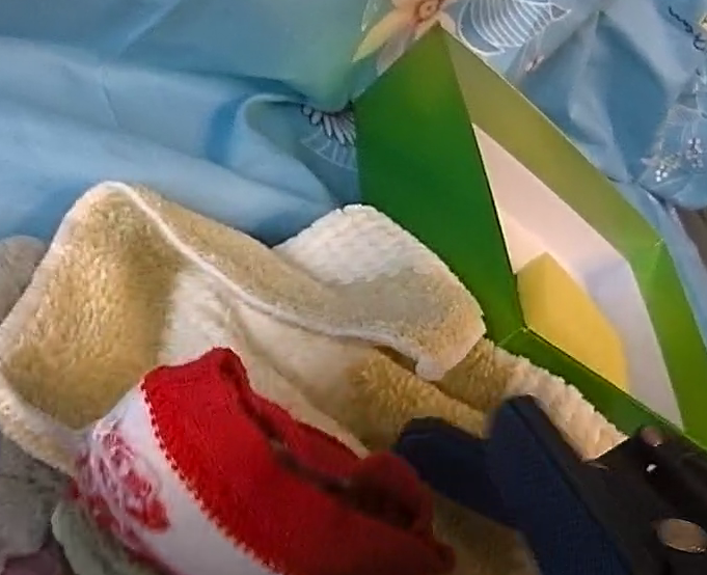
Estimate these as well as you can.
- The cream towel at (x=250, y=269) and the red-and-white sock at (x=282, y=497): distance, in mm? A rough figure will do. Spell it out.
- Ninety-eight millimetres.
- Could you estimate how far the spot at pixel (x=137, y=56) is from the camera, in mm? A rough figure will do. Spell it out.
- Two hundred fifty-five millimetres.
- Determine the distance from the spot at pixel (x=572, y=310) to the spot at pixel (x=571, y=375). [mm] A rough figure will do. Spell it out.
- One hundred sixty-one millimetres.
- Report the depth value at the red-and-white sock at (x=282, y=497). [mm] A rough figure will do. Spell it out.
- One hundred eleven millimetres.
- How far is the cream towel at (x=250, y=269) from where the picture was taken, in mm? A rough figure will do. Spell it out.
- One hundred ninety-six millimetres.
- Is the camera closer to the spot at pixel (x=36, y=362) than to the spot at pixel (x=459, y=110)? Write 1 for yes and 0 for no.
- 1
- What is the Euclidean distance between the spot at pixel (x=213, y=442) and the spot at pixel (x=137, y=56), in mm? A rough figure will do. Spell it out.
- Two hundred seven millimetres.
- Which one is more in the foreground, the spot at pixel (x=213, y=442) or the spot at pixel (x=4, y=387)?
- The spot at pixel (x=213, y=442).
